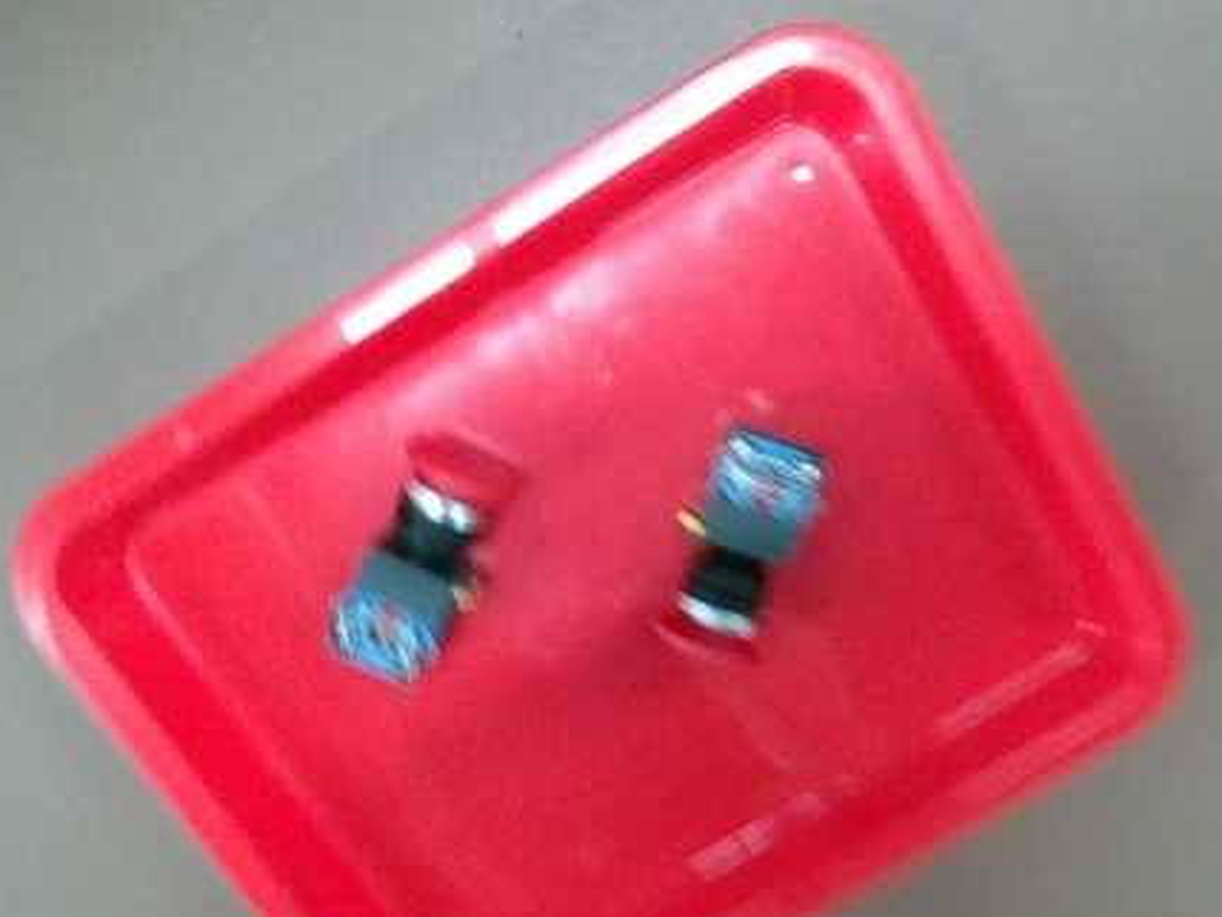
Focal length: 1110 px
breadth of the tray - 13.0in
